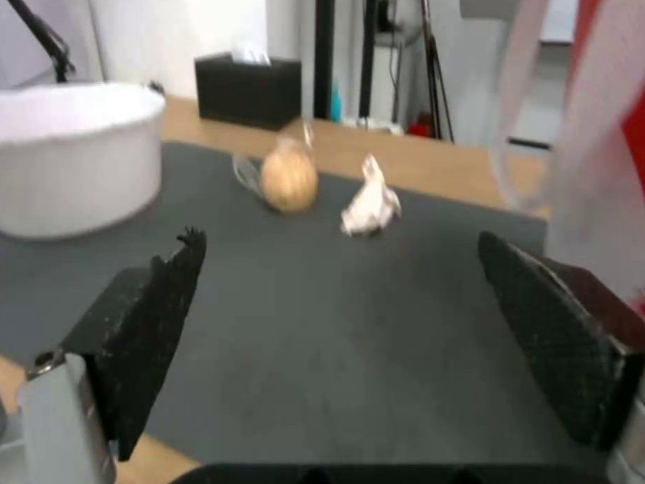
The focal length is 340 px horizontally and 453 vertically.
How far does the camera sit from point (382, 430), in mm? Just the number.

239

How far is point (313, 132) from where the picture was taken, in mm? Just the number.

722

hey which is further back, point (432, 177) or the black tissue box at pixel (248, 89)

black tissue box at pixel (248, 89)

